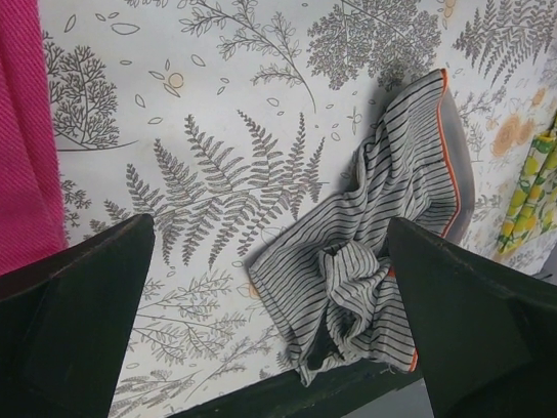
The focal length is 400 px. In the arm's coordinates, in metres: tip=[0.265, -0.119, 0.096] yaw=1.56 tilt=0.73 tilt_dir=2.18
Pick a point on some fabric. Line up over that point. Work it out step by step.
Fabric: pixel (7, 200)
Where the gripper would land: (180, 153)
Offset right in the image ≈ -0.077 m
Offset up in the image ≈ 0.011 m, ignoring height (the point only appears below the landing spot because of the viewpoint)
Image right, in the arm's axes = (cos(yaw), sin(yaw)) = (cos(1.56), sin(1.56)) = (0.011, 1.000)
Image up, in the arm's axes = (-sin(yaw), cos(yaw)) = (-1.000, 0.011)
Move = offset right * image right + offset up * image up = -0.077 * (0.011, 1.000) + 0.011 * (-1.000, 0.011) = (-0.012, -0.077) m
Goal = tip + move = (0.265, -0.119) + (-0.012, -0.077) = (0.253, -0.196) m
Distance to move = sqrt((-0.012)^2 + (-0.077)^2) = 0.078 m
Lined up to begin with (within 0.02 m)? 0.078 >= 0.02, so no
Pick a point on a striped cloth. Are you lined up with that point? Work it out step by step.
Striped cloth: pixel (344, 239)
Where the gripper would land: (180, 153)
Offset right in the image ≈ 0.117 m
Offset up in the image ≈ -0.098 m
Image right, in the arm's axes = (cos(yaw), sin(yaw)) = (cos(1.56), sin(1.56)) = (0.011, 1.000)
Image up, in the arm's axes = (-sin(yaw), cos(yaw)) = (-1.000, 0.011)
Move = offset right * image right + offset up * image up = 0.117 * (0.011, 1.000) + (-0.098) * (-1.000, 0.011) = (0.099, 0.116) m
Goal = tip + move = (0.265, -0.119) + (0.099, 0.116) = (0.364, -0.003) m
Distance to move = sqrt(0.099^2 + 0.116^2) = 0.153 m
Lined up (within 0.02 m)? 0.153 >= 0.02, so no
